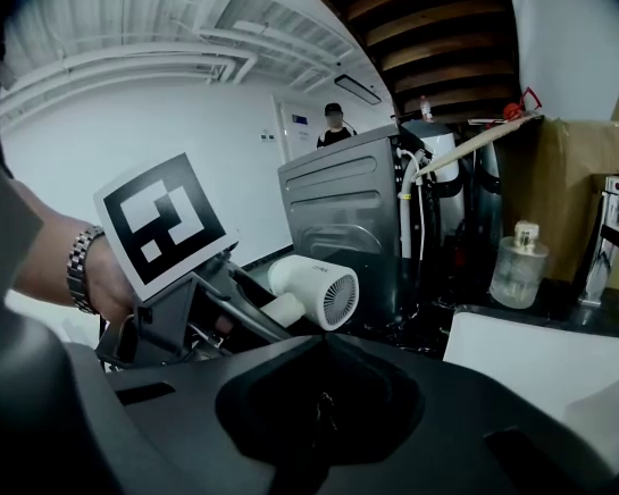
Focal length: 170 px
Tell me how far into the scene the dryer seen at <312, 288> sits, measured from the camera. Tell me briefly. Seen from the camera, the dryer seen at <312, 288> lies at a depth of 15.1 cm.
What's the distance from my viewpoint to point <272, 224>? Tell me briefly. The range from the camera to point <272, 224> is 218.2 cm.
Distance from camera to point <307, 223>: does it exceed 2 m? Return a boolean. False
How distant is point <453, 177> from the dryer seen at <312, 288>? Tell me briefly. Taking depth into account, the dryer seen at <312, 288> and point <453, 177> are 121.0 cm apart.
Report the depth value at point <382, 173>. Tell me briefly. From the viewpoint of this photo, point <382, 173> is 40.2 cm away.
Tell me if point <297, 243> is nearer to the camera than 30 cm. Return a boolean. False
